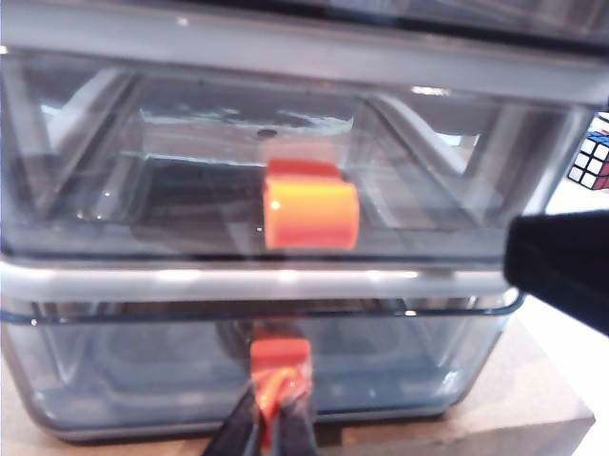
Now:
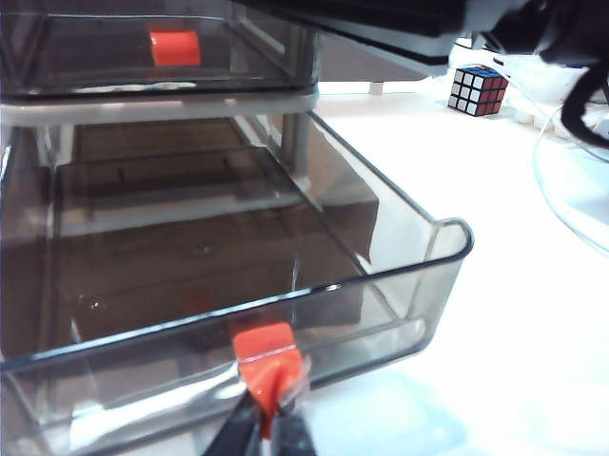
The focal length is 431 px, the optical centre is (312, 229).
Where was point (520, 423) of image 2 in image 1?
out of view
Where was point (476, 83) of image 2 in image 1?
[598, 152]
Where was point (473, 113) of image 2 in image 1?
[590, 186]
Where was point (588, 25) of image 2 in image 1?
moved
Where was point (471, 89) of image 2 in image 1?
[591, 158]
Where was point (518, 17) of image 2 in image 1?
moved
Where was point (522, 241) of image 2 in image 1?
out of view
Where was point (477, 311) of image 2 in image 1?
out of view
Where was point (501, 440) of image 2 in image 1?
out of view
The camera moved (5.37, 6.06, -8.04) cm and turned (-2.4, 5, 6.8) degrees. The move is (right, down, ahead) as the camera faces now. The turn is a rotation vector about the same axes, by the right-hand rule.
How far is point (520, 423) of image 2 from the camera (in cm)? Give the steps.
Same point in image 1: out of view, so can't triangulate
Estimated depth ~ 23.3 cm
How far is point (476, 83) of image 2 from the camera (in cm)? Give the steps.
Same point in image 1: (598, 152)
Lens distortion: small
Corrected for the turn = (598, 152) rotated by (2.4, -5, -6.8) degrees = (538, 108)
Shift in x = 538 - 476 = 62 px
Pixels from centre = 538 - 312 = 226 px
Depth = (focal length * move right - pixels from centre * move ahead) / shift = (431 * 5.37 - 226 * (-8.04)) / 62 = (2314.47 - (-1817.04)) / 62 = 4131.51 / 62 = 66.6 cm
